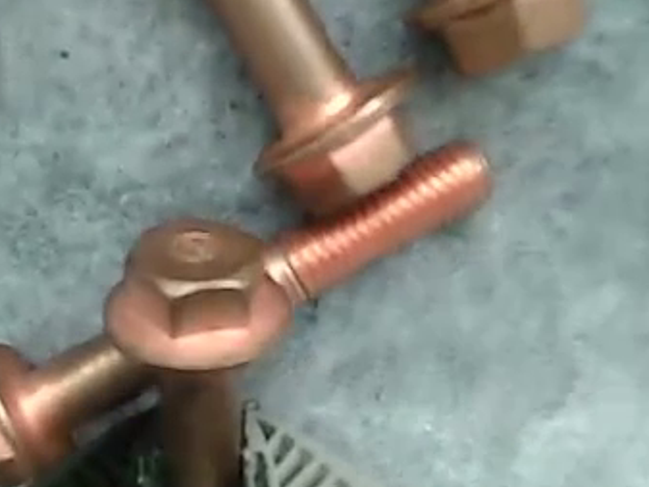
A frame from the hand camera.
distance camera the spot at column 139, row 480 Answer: 109 mm, roughly.
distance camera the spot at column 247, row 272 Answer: 95 mm, roughly.
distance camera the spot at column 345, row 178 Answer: 101 mm, roughly.
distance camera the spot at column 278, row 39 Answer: 99 mm, roughly.
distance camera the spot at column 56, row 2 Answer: 105 mm, roughly.
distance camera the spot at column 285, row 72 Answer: 100 mm, roughly.
